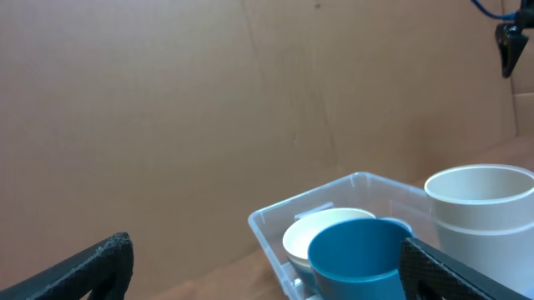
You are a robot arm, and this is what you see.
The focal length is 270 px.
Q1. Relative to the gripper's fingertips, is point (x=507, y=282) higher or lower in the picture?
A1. lower

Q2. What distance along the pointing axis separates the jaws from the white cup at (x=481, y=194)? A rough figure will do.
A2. 18 cm

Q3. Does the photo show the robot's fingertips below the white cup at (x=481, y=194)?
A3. yes

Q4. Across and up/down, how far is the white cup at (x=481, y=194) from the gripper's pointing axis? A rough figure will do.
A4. right by 24 cm and down by 11 cm

